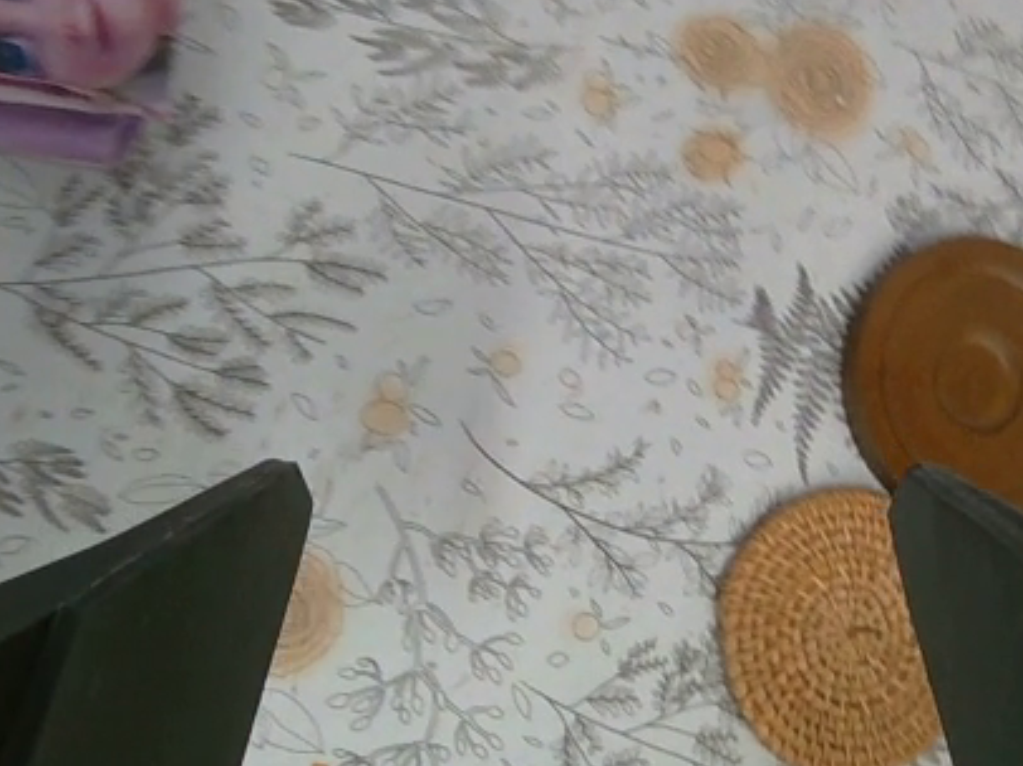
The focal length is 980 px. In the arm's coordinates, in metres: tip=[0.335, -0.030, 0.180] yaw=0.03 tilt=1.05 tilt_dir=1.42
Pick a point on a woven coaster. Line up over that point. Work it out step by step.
Woven coaster: pixel (820, 643)
Going straight down, the gripper lands at: (444, 492)
Offset right in the picture ≈ 0.128 m
Offset up in the picture ≈ -0.051 m
Picture right, in the arm's axes = (cos(yaw), sin(yaw)) = (cos(0.03), sin(0.03)) = (1.000, 0.030)
Picture up, in the arm's axes = (-sin(yaw), cos(yaw)) = (-0.030, 1.000)
Move = offset right × picture right + offset up × picture up = 0.128 × (1.000, 0.030) + (-0.051) × (-0.030, 1.000) = (0.130, -0.047) m
Target = tip + move = (0.335, -0.030) + (0.130, -0.047) = (0.465, -0.077) m
Distance to move = √(0.130² + (-0.047)²) = 0.138 m
Lined up before moving (within 0.02 m)? 0.138 ≥ 0.02, so no
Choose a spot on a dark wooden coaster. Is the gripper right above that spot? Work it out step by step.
Dark wooden coaster: pixel (971, 354)
Going straight down, the gripper lands at: (444, 492)
Offset right in the picture ≈ 0.191 m
Offset up in the picture ≈ 0.051 m
Picture right, in the arm's axes = (cos(yaw), sin(yaw)) = (cos(0.03), sin(0.03)) = (1.000, 0.030)
Picture up, in the arm's axes = (-sin(yaw), cos(yaw)) = (-0.030, 1.000)
Move = offset right × picture right + offset up × picture up = 0.191 × (1.000, 0.030) + 0.051 × (-0.030, 1.000) = (0.189, 0.057) m
Target = tip + move = (0.335, -0.030) + (0.189, 0.057) = (0.524, 0.027) m
Distance to move = √(0.189² + 0.057²) = 0.197 m
Lined up (within 0.02 m)? 0.197 ≥ 0.02, so no
